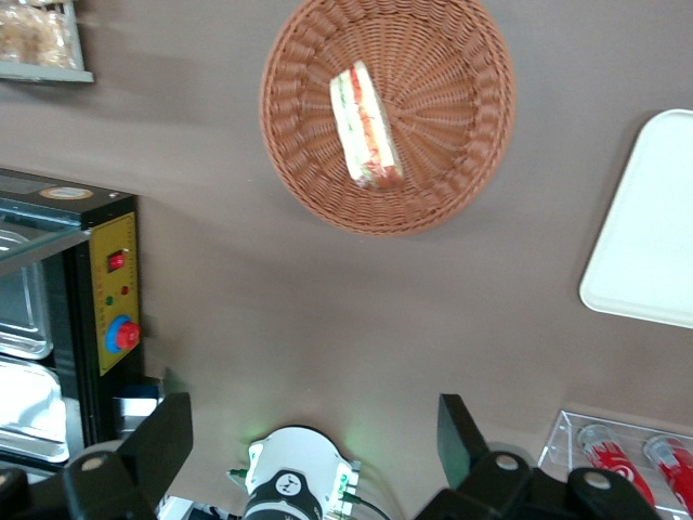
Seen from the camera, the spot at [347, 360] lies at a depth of 676 mm.
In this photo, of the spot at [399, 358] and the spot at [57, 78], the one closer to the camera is the spot at [57, 78].
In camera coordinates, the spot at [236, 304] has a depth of 666 mm.
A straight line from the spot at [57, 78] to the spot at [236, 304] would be 376 mm long.
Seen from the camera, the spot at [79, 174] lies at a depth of 619 mm.
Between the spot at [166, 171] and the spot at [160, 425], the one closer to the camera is the spot at [160, 425].
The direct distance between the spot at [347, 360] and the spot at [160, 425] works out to 564 mm.
